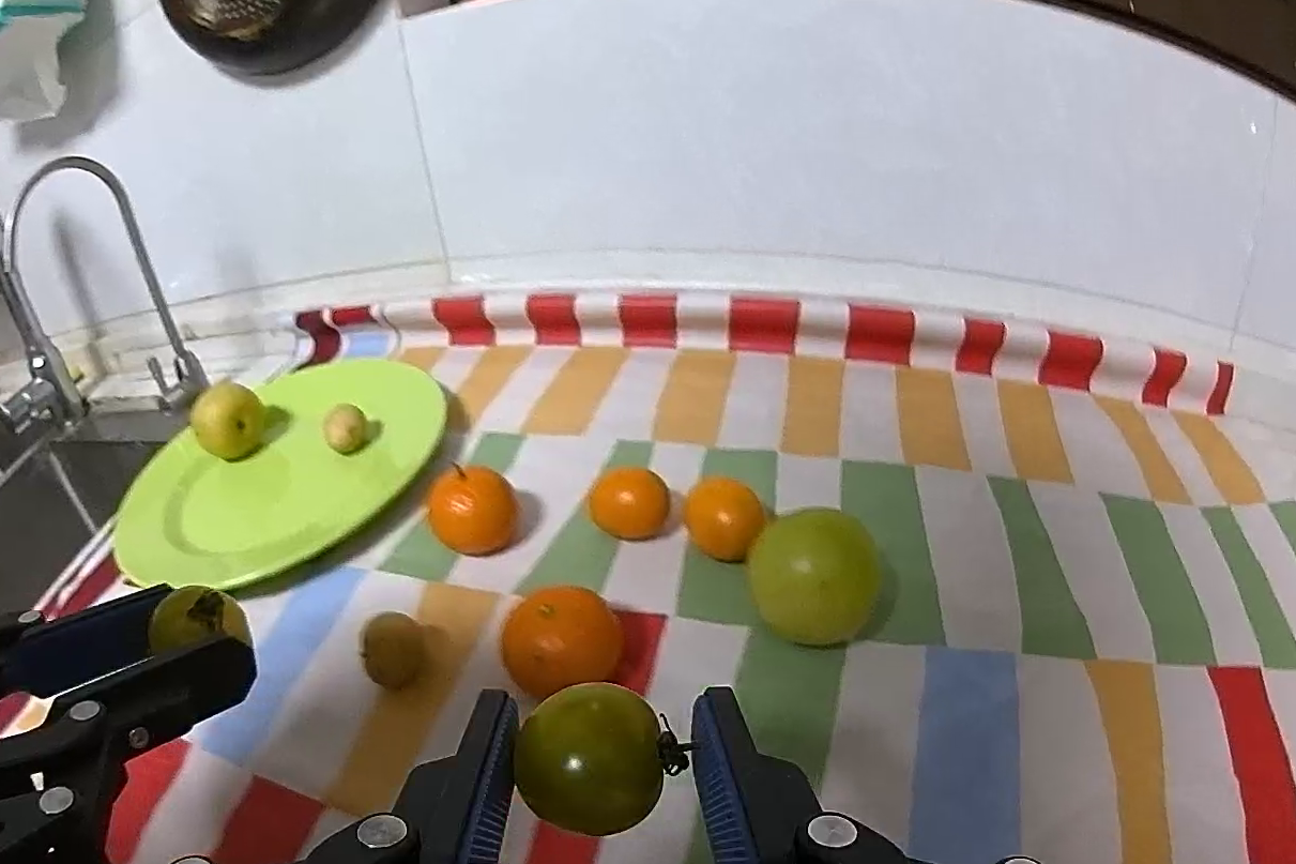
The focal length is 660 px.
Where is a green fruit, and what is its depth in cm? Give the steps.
Pixel: (811, 562)
Opposite edges: (804, 509), (827, 644)
Span in the image = sqrt((827 - 804)^2 + (644 - 509)^2) = 137 px
Physical span: about 4.8 cm
Depth = focal length * physical span / span in the image = 660 * 4.8 / 137 = 23.1 cm
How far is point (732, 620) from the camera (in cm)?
25.0
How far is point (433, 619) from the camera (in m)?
0.266
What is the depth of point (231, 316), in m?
0.517
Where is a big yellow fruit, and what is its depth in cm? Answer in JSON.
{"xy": [229, 413], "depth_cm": 35.9}
